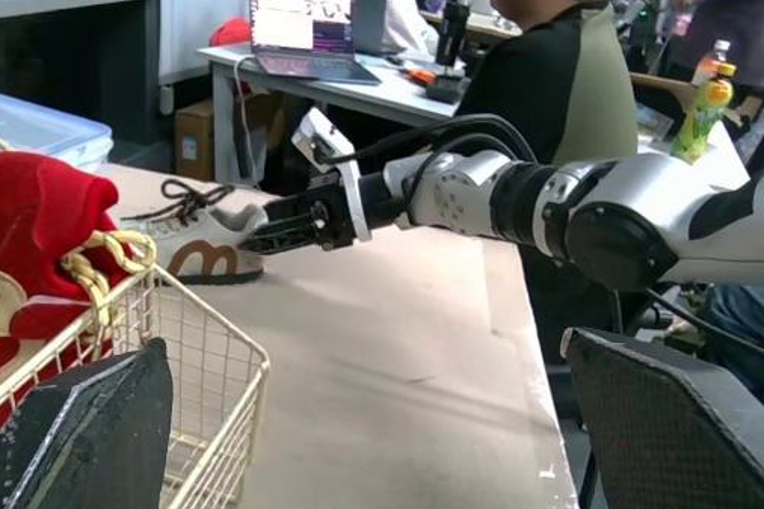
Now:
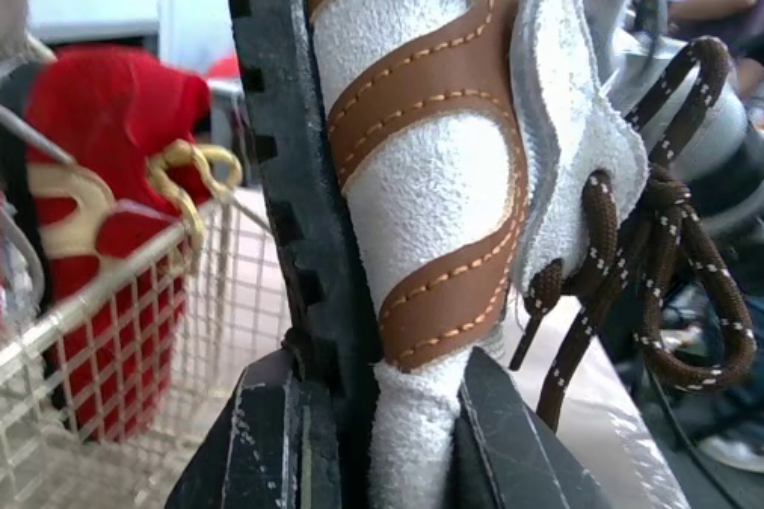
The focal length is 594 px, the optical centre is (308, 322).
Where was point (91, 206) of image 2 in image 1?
[6, 299]
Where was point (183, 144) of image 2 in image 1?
[96, 233]
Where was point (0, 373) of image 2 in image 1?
out of view
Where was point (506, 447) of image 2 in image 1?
on the gripper
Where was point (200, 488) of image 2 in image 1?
on the gripper
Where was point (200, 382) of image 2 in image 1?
hidden
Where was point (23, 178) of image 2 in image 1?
out of view
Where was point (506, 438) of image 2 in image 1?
on the gripper
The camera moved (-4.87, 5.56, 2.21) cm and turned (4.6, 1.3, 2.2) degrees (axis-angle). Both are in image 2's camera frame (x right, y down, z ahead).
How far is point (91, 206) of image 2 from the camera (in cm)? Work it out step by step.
In image 1: (6, 299)
Lens distortion: small
Without the rotation = (6, 299) rotated by (-4.6, -1.3, -2.2) degrees = (-11, 359)
Parallax in y = 359 - 206 = 153 px
Pixels from centre = 359 - 322 = 37 px
Depth = (focal length * move down - pixels from centre * move ahead) / parallax = (594 * 5.56 - 37 * 2.21) / 153 = (3302.64 - 81.77) / 153 = 3220.87 / 153 = 21.1 cm
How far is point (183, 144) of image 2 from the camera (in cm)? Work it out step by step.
In image 1: (96, 233)
Lens distortion: small
Without the rotation = (96, 233) rotated by (-4.6, -1.3, -2.2) degrees = (80, 289)
Parallax in y = 289 - 144 = 145 px
Pixels from centre = 289 - 322 = -33 px
Depth = (focal length * move down - pixels from centre * move ahead) / parallax = (594 * 5.56 - (-33) * 2.21) / 145 = (3302.64 - (-72.93)) / 145 = 3375.57 / 145 = 23.3 cm
